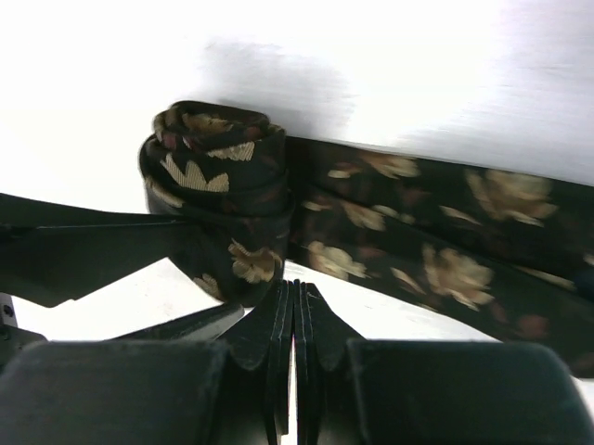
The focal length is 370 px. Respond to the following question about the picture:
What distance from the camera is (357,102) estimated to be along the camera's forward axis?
0.154 m

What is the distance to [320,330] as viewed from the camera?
0.276 ft

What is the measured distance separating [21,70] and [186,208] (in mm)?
181

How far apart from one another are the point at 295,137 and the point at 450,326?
0.121 metres

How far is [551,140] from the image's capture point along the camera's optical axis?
0.429 feet

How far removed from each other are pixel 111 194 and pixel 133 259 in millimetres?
112

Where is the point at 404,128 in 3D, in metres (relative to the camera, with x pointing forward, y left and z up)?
(0.151, -0.045, 0.038)

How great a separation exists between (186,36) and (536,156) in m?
0.162

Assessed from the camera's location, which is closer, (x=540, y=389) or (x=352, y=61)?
(x=540, y=389)

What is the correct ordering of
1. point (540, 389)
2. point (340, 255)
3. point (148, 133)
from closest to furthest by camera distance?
point (540, 389), point (340, 255), point (148, 133)

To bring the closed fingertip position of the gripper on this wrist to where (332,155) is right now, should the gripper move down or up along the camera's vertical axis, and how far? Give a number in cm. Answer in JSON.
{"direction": "up", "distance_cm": 4.9}

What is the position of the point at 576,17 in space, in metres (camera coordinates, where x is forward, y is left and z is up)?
(0.114, -0.089, 0.064)

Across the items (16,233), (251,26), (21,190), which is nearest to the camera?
(16,233)

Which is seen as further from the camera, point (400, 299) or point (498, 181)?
point (400, 299)

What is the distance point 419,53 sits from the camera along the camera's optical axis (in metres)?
0.137

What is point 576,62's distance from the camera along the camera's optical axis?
0.119 metres

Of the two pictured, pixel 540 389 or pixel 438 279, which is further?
pixel 438 279

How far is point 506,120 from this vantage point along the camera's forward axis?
5.28 inches

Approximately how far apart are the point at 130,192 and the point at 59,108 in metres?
0.070

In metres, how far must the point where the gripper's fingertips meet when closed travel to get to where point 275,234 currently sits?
0.018

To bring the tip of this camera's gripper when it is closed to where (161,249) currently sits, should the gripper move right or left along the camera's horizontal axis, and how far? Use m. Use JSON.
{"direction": "left", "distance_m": 0.057}

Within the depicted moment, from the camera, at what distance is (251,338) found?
0.257 ft

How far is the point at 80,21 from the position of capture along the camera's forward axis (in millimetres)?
198

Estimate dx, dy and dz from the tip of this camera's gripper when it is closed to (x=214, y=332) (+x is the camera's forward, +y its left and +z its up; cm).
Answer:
(-0.9, 2.8, -2.4)

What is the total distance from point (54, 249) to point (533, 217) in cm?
17.9

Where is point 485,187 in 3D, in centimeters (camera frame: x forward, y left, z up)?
(14.3, -7.5, 1.3)

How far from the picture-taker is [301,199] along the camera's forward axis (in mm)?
181
